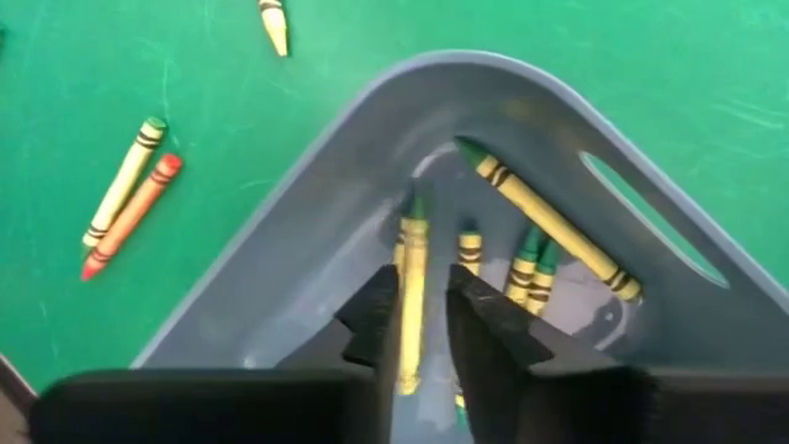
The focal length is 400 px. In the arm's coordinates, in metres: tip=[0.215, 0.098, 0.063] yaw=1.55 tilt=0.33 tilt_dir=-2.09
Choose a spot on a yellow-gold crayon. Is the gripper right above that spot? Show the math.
Yellow-gold crayon: at (417, 227)
Going straight down, the gripper lands at: (458, 236)
Gap right in the picture ≈ -0.014 m
Gap up in the picture ≈ 0.005 m
Picture right, in the arm's axes = (cos(yaw), sin(yaw)) = (cos(1.55), sin(1.55)) = (0.021, 1.000)
Picture up, in the arm's axes = (-sin(yaw), cos(yaw)) = (-1.000, 0.021)
Move = gap right · picture right + gap up · picture up = -0.014 · (0.021, 1.000) + 0.005 · (-1.000, 0.021) = (-0.005, -0.014) m
Target = tip + move = (0.215, 0.098) + (-0.005, -0.014) = (0.210, 0.084) m
Length of the move = √((-0.005)² + (-0.014)²) = 0.015 m
Lined up (within 0.02 m)? 0.015 < 0.02, so yes
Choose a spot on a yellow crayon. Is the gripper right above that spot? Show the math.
Yellow crayon: at (486, 164)
Going straight down, the gripper lands at: (458, 236)
Gap right in the picture ≈ 0.010 m
Gap up in the picture ≈ 0.029 m
Picture right, in the arm's axes = (cos(yaw), sin(yaw)) = (cos(1.55), sin(1.55)) = (0.021, 1.000)
Picture up, in the arm's axes = (-sin(yaw), cos(yaw)) = (-1.000, 0.021)
Move = gap right · picture right + gap up · picture up = 0.010 · (0.021, 1.000) + 0.029 · (-1.000, 0.021) = (-0.029, 0.011) m
Target = tip + move = (0.215, 0.098) + (-0.029, 0.011) = (0.186, 0.109) m
Length of the move = √((-0.029)² + 0.011²) = 0.031 m
Lined up (within 0.02 m)? 0.031 ≥ 0.02, so no
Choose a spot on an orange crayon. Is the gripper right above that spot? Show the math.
Orange crayon: at (170, 162)
Going straight down, the gripper lands at: (458, 236)
Gap right in the picture ≈ -0.138 m
Gap up in the picture ≈ 0.027 m
Picture right, in the arm's axes = (cos(yaw), sin(yaw)) = (cos(1.55), sin(1.55)) = (0.021, 1.000)
Picture up, in the arm's axes = (-sin(yaw), cos(yaw)) = (-1.000, 0.021)
Move = gap right · picture right + gap up · picture up = -0.138 · (0.021, 1.000) + 0.027 · (-1.000, 0.021) = (-0.030, -0.137) m
Target = tip + move = (0.215, 0.098) + (-0.030, -0.137) = (0.185, -0.039) m
Length of the move = √((-0.030)² + (-0.137)²) = 0.140 m
Lined up (within 0.02 m)? 0.140 ≥ 0.02, so no
